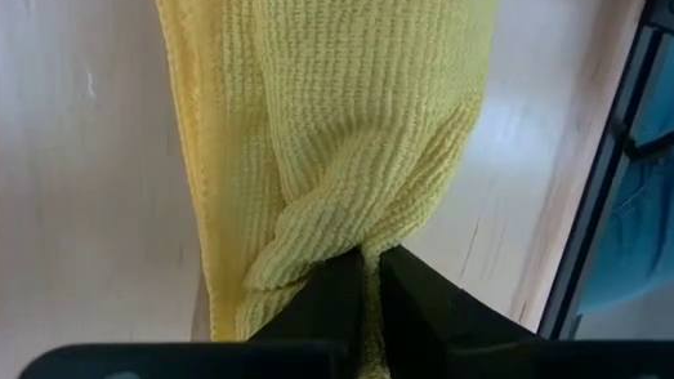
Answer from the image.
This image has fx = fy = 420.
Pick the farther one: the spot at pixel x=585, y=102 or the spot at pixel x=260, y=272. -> Probably the spot at pixel x=585, y=102.
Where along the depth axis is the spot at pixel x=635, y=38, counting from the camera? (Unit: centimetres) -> About 15.4cm.
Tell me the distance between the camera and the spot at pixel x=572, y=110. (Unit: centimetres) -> About 15.0cm from the camera.
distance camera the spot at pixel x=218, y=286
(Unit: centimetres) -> 10.1cm, roughly.
